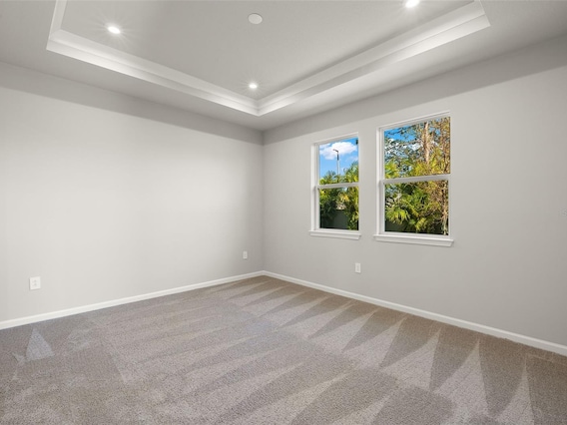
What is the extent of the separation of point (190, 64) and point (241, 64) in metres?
0.55

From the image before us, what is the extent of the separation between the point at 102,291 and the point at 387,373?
3.13 metres

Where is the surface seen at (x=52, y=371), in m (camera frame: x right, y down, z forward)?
(-1.64, 1.13, 2.01)

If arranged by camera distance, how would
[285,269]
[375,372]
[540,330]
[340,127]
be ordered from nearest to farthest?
1. [375,372]
2. [540,330]
3. [340,127]
4. [285,269]

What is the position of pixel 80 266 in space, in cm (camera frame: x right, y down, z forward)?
(-227, 61, 317)

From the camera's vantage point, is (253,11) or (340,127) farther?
(340,127)

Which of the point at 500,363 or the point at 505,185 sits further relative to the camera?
the point at 505,185

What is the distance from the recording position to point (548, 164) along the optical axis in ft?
7.90

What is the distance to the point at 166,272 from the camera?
3865 millimetres

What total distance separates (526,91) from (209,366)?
344 centimetres

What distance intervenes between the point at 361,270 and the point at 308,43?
8.61 feet

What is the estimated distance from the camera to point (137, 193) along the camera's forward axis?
3.61 metres

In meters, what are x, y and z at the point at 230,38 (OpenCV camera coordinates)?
(-0.49, -1.59, 2.62)

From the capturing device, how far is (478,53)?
2.59 metres

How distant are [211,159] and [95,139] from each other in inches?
59.6

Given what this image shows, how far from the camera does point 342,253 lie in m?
3.89

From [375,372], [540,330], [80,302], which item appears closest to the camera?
[375,372]

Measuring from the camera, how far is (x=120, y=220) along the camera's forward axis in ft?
11.4

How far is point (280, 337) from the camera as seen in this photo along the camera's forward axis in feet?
8.60

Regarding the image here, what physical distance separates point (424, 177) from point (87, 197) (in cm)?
376

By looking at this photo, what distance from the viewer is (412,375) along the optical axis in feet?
6.65

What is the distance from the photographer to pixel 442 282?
2.98 metres

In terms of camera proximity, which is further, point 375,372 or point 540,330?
point 540,330
